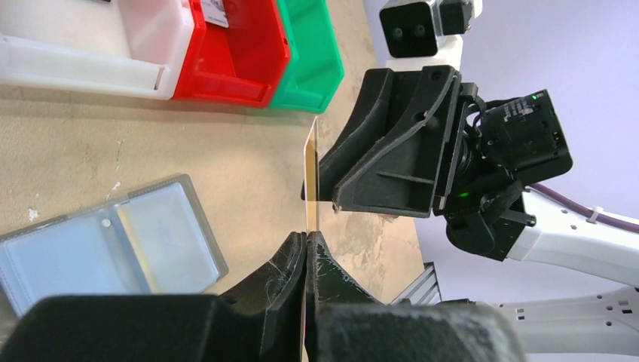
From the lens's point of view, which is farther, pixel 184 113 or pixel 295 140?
pixel 295 140

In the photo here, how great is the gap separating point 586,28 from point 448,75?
0.60m

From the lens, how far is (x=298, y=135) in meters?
0.47

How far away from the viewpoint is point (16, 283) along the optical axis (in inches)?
7.18

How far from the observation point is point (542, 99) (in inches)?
9.57

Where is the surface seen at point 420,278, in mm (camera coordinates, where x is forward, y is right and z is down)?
(730, 216, 213)

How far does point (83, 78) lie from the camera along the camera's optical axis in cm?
21.7

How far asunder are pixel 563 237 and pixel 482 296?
51.1cm

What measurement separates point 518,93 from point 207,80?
24.81 inches

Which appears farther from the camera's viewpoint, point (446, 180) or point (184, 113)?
point (184, 113)

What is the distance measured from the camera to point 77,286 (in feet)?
0.69

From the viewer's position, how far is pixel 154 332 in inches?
1.20

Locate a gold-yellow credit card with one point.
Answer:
(309,161)

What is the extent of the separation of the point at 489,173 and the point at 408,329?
28.7 centimetres

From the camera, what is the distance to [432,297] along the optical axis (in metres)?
0.75

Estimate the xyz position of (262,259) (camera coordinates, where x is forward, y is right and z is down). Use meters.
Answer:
(0.360, -0.069, 0.083)

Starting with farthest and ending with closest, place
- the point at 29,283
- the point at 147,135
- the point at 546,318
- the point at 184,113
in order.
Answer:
the point at 546,318, the point at 184,113, the point at 147,135, the point at 29,283

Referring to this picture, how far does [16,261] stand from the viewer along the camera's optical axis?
0.18 meters
